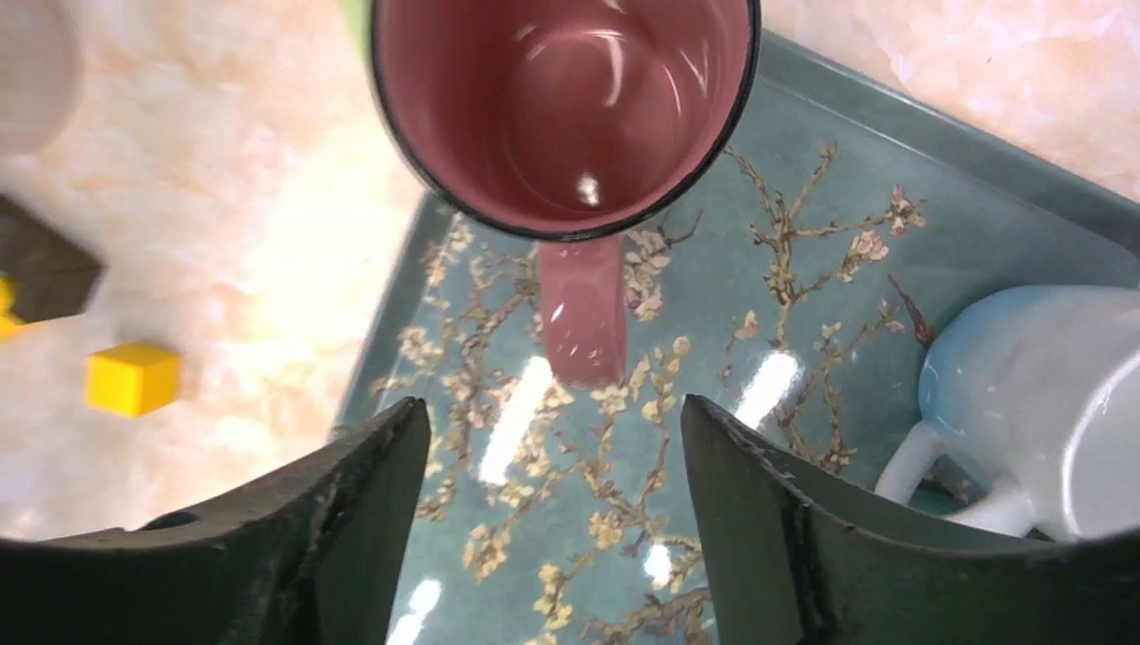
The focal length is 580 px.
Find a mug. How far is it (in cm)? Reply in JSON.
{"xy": [563, 104], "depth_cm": 23.5}
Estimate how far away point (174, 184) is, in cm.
26.6
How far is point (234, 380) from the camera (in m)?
0.282
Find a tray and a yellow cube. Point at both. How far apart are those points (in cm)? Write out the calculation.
Tray: at (555, 547), depth ≈ 27.6 cm
Yellow cube: at (132, 370), depth ≈ 26.0 cm
Offset across the image ≈ 20.9 cm
Depth offset = 27.6 - 26.0 = 1.6 cm
Distance = √(offset across the image² + depth offset²) = √(20.9² + 1.6²) = 21.0 cm
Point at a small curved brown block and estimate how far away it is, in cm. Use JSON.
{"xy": [53, 269], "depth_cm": 26.2}
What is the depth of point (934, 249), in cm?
23.7
